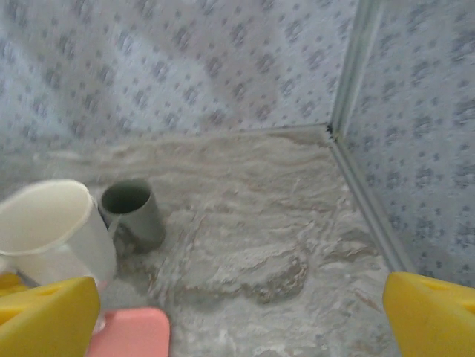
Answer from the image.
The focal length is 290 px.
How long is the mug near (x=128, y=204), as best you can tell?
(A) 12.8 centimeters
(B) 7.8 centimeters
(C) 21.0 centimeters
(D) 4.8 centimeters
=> A
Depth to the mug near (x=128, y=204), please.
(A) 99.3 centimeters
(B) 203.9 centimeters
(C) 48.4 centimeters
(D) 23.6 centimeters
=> C
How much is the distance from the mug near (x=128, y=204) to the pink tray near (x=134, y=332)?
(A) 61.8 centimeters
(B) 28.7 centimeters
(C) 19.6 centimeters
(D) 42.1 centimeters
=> C
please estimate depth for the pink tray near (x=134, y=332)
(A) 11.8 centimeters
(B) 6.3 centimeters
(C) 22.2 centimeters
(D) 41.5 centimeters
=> D
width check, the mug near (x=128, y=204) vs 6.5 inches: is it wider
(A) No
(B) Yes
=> A
